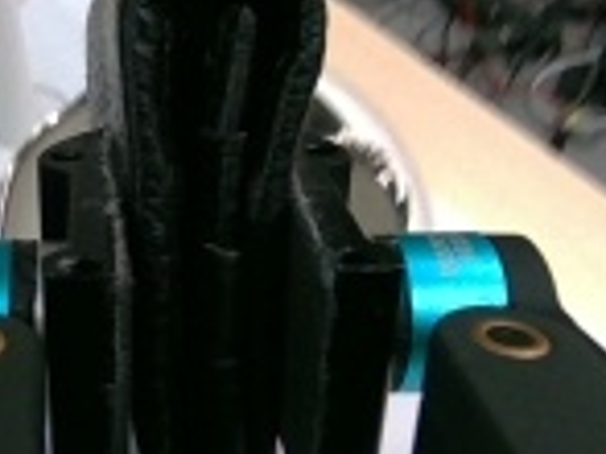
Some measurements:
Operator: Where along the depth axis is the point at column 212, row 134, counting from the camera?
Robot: Close to 9.5 cm.
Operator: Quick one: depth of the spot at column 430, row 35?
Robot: 151.3 cm.
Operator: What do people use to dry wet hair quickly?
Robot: A hair dryer
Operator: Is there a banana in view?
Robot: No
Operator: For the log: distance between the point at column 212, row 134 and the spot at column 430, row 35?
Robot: Approximately 146.2 cm.
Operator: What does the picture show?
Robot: A close-up of black gripper parts with shiny blue fittings around a dark, textured item, with a round shiny surface and a light wooden-looking surface behind.
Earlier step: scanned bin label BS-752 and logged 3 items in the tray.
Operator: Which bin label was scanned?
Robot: BS-752
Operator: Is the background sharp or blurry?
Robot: Blurry
